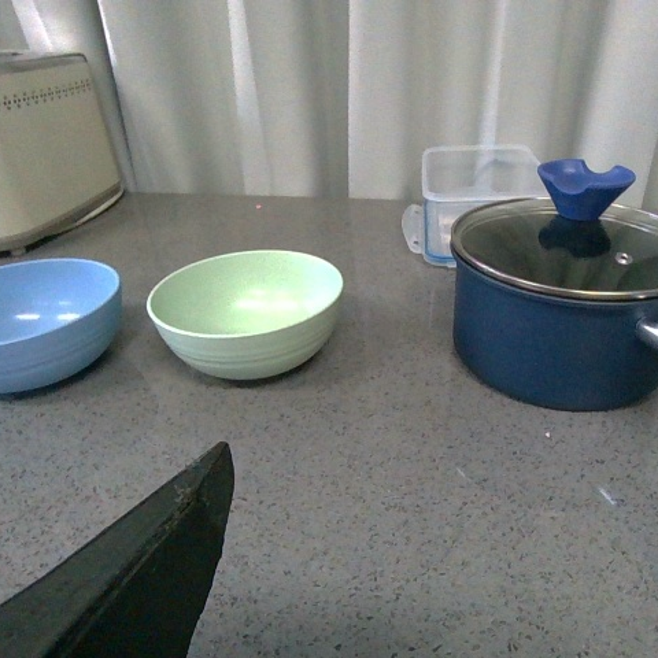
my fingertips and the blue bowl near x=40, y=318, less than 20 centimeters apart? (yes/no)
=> No
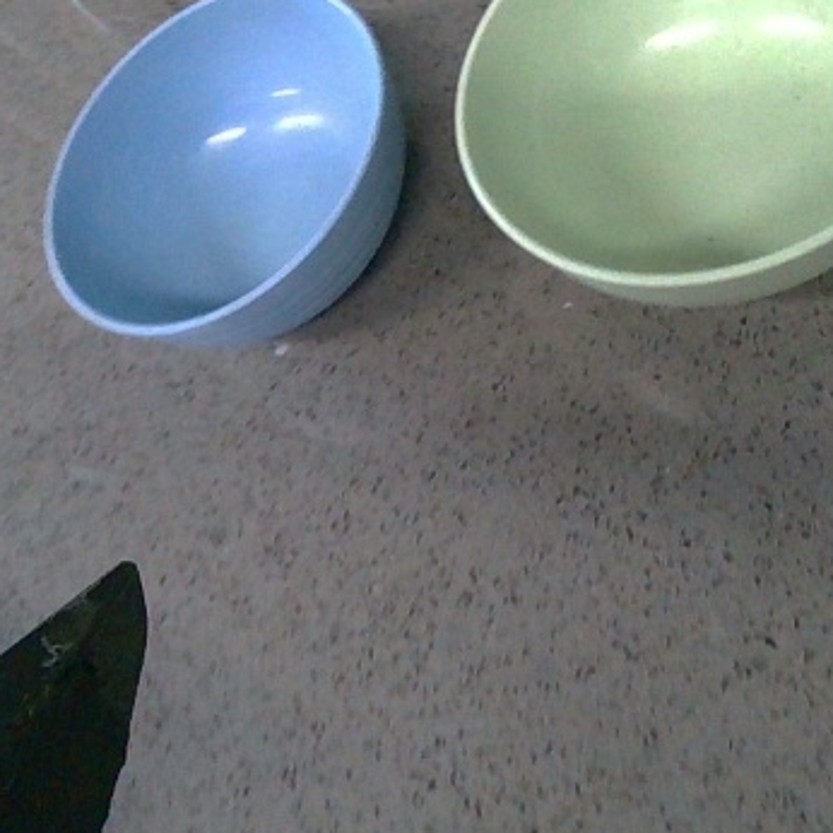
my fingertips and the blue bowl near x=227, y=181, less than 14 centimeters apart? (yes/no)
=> No
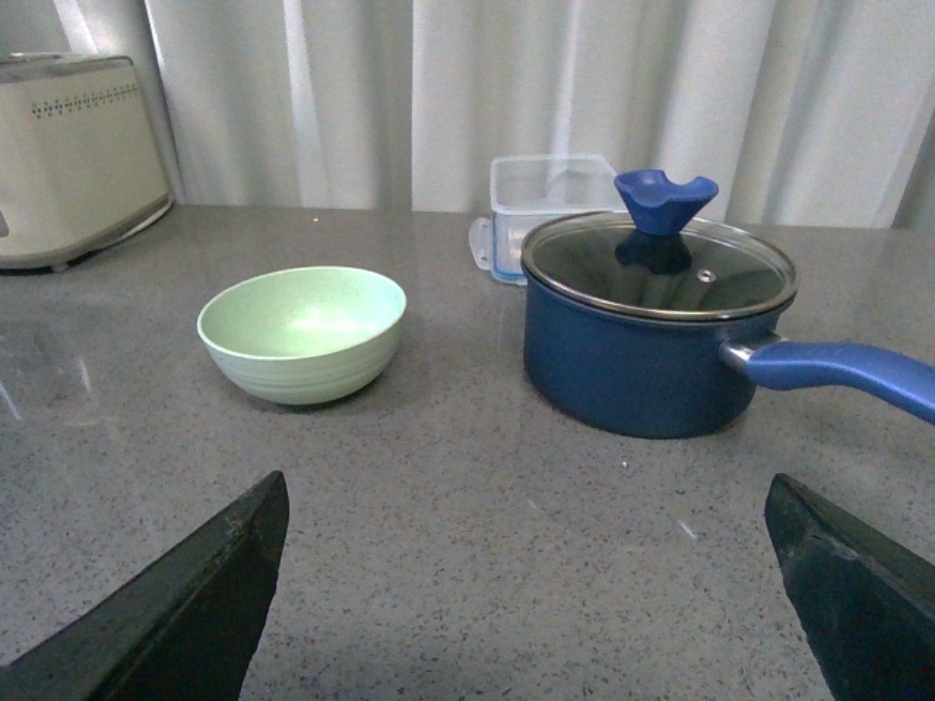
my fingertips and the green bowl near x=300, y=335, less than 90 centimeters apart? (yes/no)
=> Yes
